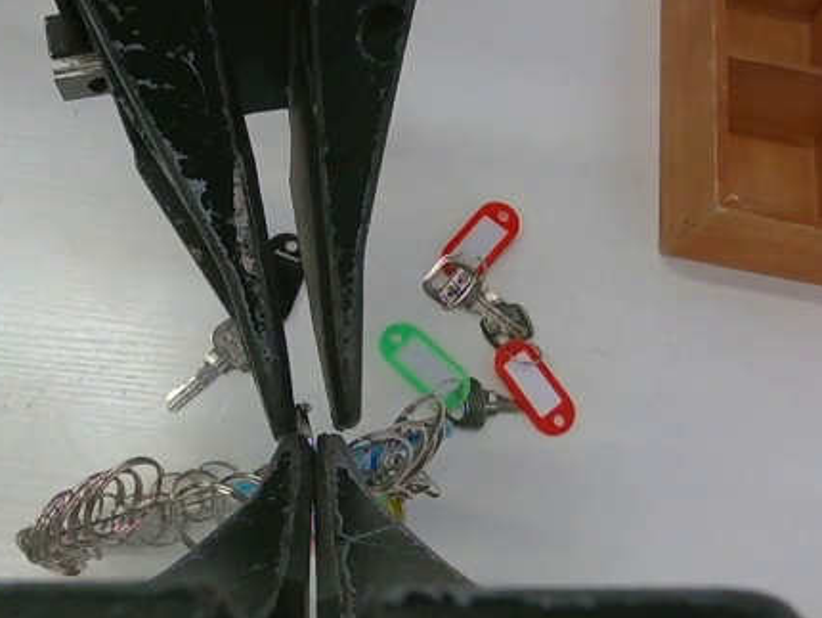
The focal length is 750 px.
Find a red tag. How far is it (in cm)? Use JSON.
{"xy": [522, 370], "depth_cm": 34.5}
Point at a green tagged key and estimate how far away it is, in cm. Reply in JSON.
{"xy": [432, 372], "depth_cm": 34.2}
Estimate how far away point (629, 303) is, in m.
0.365
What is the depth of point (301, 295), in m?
0.345
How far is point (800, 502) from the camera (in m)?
0.345
